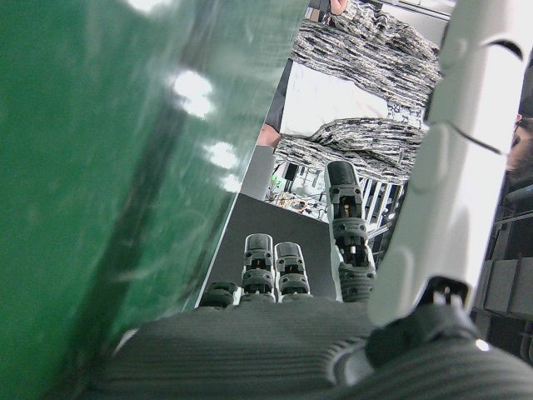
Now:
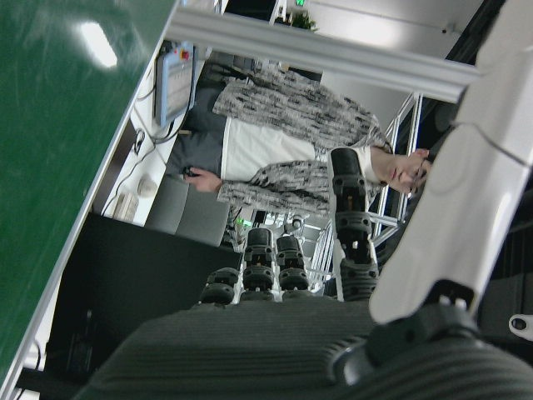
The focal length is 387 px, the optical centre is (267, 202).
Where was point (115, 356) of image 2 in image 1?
on the gripper
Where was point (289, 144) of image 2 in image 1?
[360, 98]
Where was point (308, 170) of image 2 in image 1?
[378, 129]
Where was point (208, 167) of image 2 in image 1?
[268, 120]
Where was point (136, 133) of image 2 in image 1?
hidden
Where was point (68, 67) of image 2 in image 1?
out of view
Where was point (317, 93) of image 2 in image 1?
[401, 40]
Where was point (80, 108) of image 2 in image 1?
hidden
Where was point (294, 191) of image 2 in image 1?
[359, 151]
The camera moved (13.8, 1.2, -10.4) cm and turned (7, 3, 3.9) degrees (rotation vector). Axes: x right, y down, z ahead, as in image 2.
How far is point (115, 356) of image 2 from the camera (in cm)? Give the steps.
In image 1: it moves with the camera, so can't triangulate
Depth by eye ≈ 9.8 cm
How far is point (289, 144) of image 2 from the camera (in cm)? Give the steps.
In image 1: (360, 98)
Lens distortion: small
Without the rotation = (360, 98) rotated by (-7, -3, -3.9) degrees = (331, 143)
Shift in x = 331 - 289 = 42 px
Pixels from centre = 331 - 267 = 64 px
Depth = (focal length · move right - pixels from centre · move ahead) / shift = (387 · 13.8 - 64 · (-10.4)) / 42 = (5340.6 - (-665.6)) / 42 = 6006.2 / 42 = 143.0 cm
